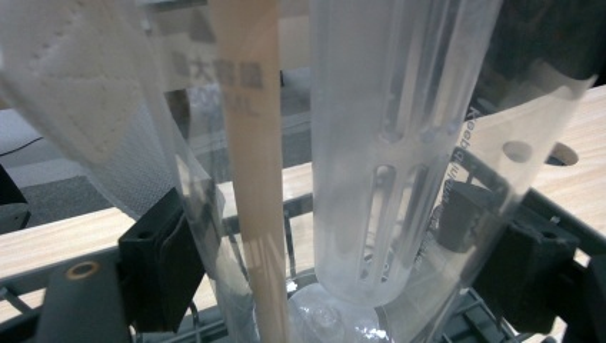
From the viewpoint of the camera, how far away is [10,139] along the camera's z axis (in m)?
1.63

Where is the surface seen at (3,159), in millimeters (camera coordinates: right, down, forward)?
(-1443, -60, 1484)

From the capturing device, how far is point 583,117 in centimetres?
38.0

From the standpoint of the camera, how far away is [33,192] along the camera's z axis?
1.29 meters

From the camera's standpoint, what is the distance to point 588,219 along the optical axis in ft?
0.84

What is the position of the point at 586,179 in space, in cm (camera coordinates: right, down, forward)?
(27.1, 0.7, 29.4)

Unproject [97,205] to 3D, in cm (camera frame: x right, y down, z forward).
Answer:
(-81.0, 13.2, 121.5)

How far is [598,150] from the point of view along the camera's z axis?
0.33 metres

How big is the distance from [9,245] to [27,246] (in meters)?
0.02

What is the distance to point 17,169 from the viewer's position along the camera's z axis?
1420 millimetres

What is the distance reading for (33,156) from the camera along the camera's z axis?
1.50 meters

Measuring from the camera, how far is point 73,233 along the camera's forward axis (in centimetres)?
27.1

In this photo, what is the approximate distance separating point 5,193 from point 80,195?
34.3 cm

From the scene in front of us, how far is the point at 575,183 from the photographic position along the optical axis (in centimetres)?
29.0
